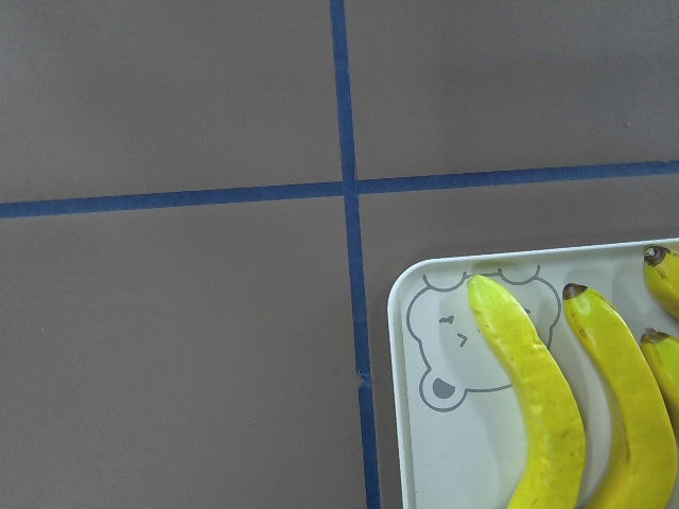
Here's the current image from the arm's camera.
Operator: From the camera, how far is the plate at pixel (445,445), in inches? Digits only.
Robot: 13.9
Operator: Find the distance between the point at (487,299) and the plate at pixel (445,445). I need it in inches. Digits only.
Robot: 4.4
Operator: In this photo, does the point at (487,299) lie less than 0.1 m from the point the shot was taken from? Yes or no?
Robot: No
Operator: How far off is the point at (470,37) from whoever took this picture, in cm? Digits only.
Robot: 34.7
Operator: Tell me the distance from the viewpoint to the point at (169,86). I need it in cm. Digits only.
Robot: 33.1
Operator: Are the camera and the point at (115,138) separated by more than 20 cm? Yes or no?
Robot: Yes
